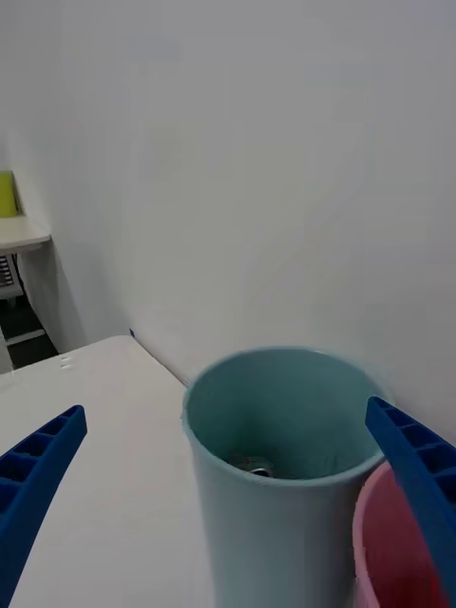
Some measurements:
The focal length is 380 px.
- dist the pink bin near (389,556) to the light blue bin near (275,532): 0.075 m.
- nearest to cam (the pink bin near (389,556)|the spot at pixel (217,268)): The pink bin near (389,556).
- d(the spot at pixel (267,379), the spot at pixel (296,187)): 0.188 m.
- camera range to the spot at pixel (267,379): 0.375 m.
- depth separation the light blue bin near (275,532) to the spot at pixel (253,317): 0.216 m.
- proximity winner the spot at pixel (62,313) vs the spot at pixel (296,187): The spot at pixel (296,187).
